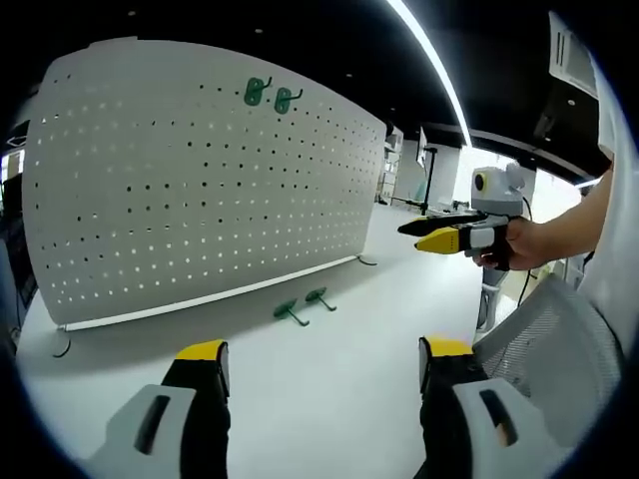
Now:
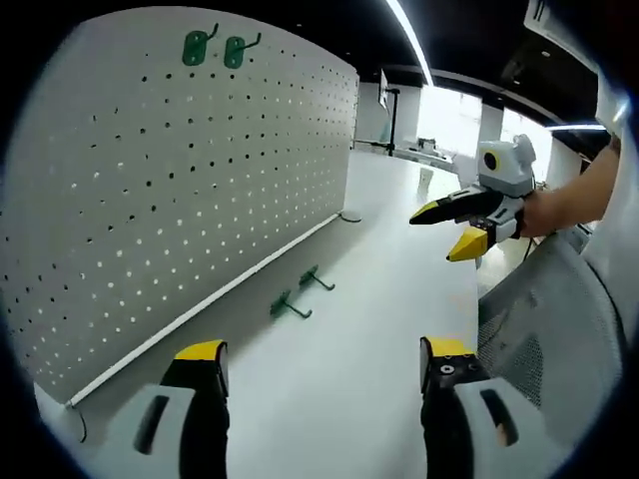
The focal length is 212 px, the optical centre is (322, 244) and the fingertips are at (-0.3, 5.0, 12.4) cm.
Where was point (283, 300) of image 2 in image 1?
[287, 308]
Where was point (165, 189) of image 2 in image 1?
[197, 193]
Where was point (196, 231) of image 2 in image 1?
[214, 234]
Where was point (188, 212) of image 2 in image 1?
[212, 217]
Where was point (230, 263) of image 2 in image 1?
[237, 272]
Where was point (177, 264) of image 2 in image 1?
[191, 257]
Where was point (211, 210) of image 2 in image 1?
[233, 221]
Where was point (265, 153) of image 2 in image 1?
[297, 186]
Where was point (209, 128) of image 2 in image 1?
[253, 156]
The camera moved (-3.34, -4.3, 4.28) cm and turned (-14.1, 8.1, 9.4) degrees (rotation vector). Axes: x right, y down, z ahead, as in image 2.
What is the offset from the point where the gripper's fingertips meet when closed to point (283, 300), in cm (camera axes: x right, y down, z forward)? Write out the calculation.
In image 1: (287, 308)
Lens distortion: small
Corrected for the turn = (287, 308) rotated by (14.1, -8.1, -9.4) degrees = (264, 262)
Shift in y = 262 - 300 = -38 px
Pixels from centre = 262 - 244 = 18 px
Depth = (focal length * move down - pixels from centre * move ahead) / shift = (212 * (-4.3) - 18 * 4.28) / (-38) = (-911.6 - 77.04) / (-38) = -988.64 / (-38) = 26.0 cm
Right of the camera ~ -4.9 cm
Down from the camera ~ 7.2 cm
From the fingertips = (right, down, depth) - fingertips = (-4.9, 7.2, 26.0) - (-0.3, 5.0, 12.4) = (-4.6, 2.2, 13.6) cm
Between the fingers? no
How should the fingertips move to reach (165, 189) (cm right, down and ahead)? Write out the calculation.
In image 1: (197, 193)
Lens distortion: too large to triangulate
Depth by eye ~ 16.1 cm
Right of the camera ~ -15.5 cm
Down from the camera ~ -5.4 cm
From the fingertips = (right, down, depth) - fingertips = (-15.5, -5.4, 16.1) - (-0.3, 5.0, 12.4) = (-15.2, -10.4, 3.7) cm
Between the fingers? no
